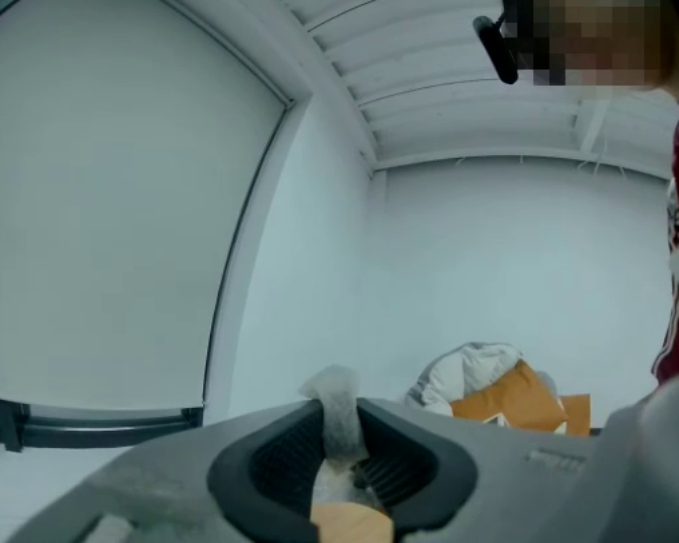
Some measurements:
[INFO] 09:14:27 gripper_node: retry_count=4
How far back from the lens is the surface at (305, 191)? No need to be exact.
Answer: 1121 millimetres
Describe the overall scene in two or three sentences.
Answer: A gripper with dark, ribbed fingers is in the foreground of a white-walled room, with a crumpled, translucent whitish item between its fingers. A large pale panel or shade is on the left, and a pile of orange-brown and grey-white items sits near the back wall. Part of a person with a pixelated face is visible at the right edge.
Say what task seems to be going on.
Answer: The gripper seems to be picking up or holding a crumpled, translucent whitish item.
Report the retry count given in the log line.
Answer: 4 retries
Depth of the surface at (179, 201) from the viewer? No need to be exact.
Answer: 708 millimetres
